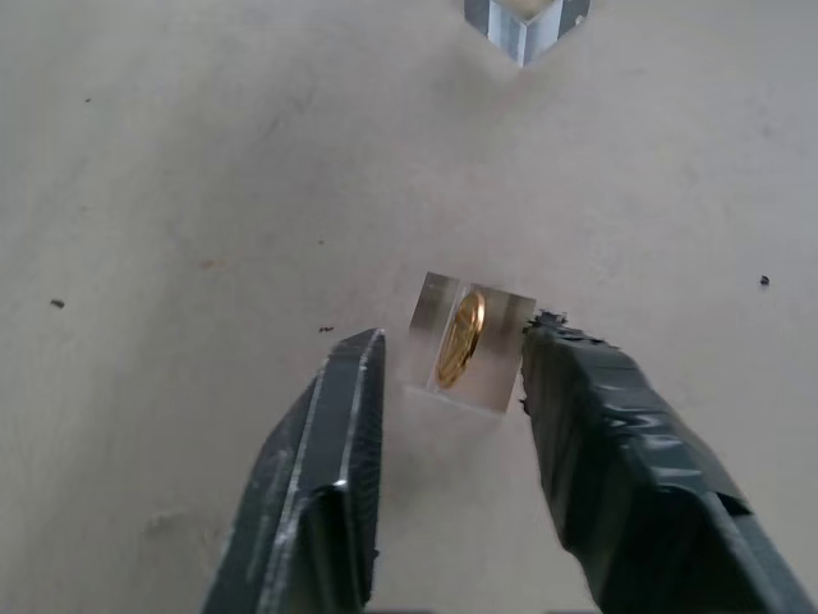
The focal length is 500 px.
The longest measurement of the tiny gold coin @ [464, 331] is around 0.9 in.
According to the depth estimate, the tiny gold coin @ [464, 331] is 4.4 in from the camera.
